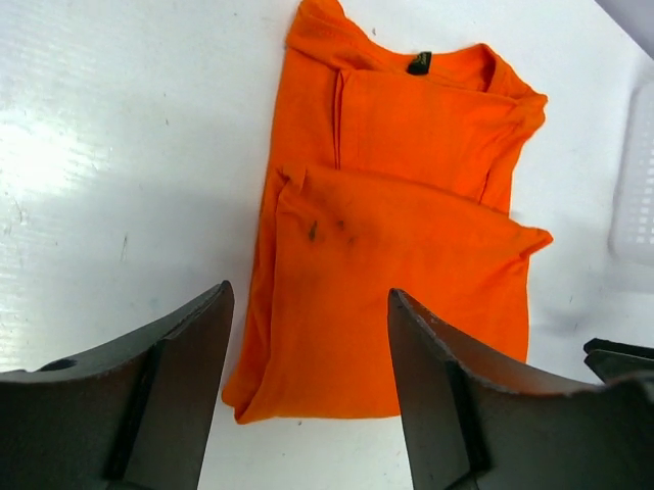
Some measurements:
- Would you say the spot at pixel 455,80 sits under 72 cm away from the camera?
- yes
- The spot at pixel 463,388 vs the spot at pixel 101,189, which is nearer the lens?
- the spot at pixel 463,388
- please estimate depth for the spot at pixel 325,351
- 26 cm
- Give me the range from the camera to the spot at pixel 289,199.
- 22 cm
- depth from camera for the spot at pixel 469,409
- 7 cm
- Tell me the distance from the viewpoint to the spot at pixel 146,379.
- 8 cm
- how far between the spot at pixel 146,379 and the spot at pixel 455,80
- 30 cm
